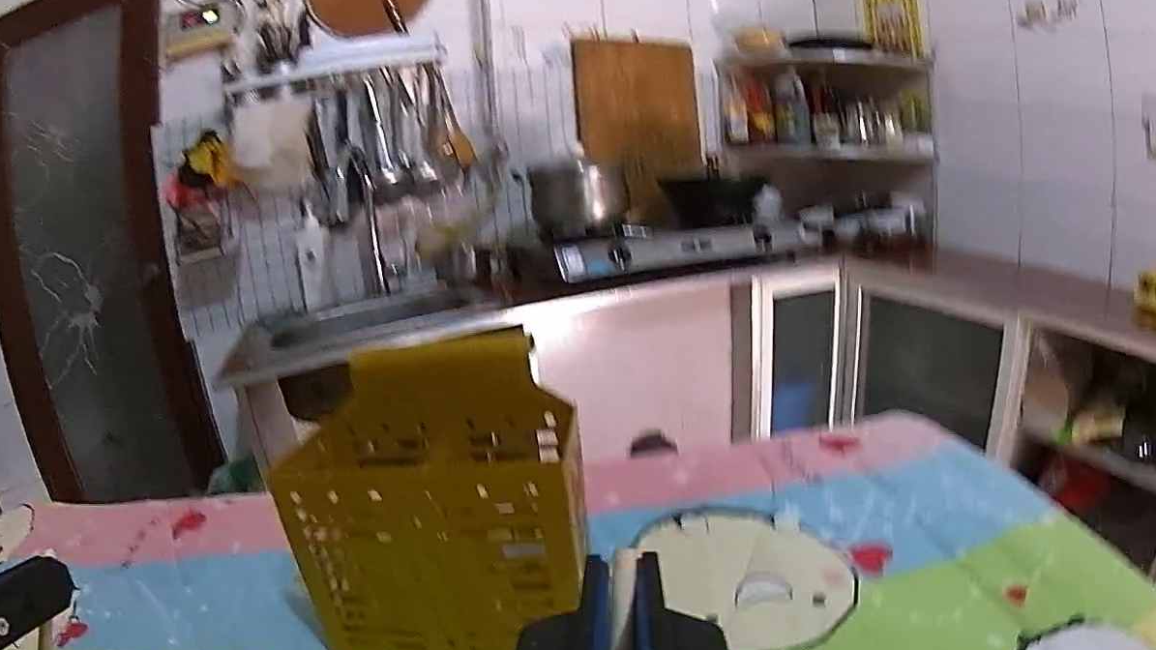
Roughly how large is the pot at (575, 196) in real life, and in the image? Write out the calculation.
True size: about 23.1 cm
Edges: (531, 209), (623, 178)
Apparent size = sqrt((623 - 531)^2 + (209 - 178)^2) = 97 px
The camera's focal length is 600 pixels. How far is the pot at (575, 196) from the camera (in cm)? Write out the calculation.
Depth = focal length * true size / apparent size = 600 * 23.1 / 97 = 142.9 cm
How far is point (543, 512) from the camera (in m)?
0.260
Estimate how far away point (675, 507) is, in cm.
42.9
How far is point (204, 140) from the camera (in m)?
1.060
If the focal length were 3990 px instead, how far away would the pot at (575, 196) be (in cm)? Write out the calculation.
Depth = focal length * true size / apparent size = 3990 * 23.1 / 97 = 950.2 cm
